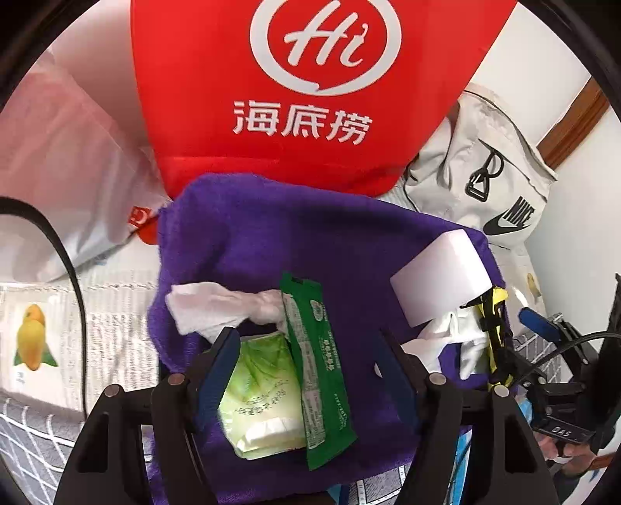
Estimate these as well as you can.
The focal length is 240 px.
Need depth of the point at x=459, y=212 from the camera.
226 mm
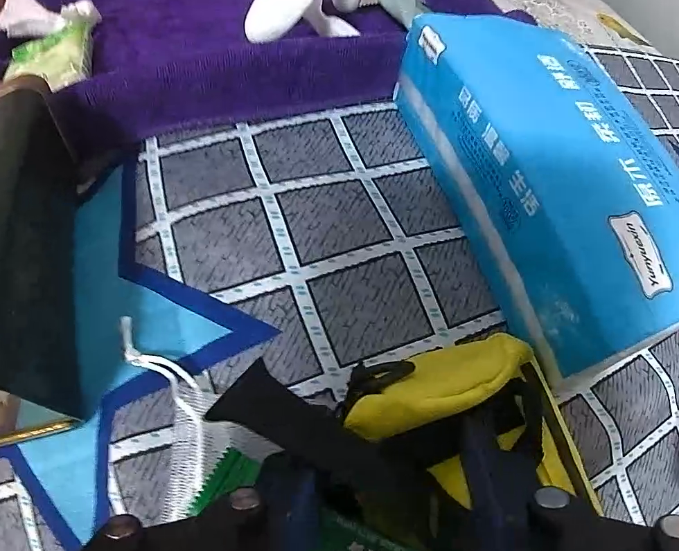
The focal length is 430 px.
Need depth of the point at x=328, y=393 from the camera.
134 mm
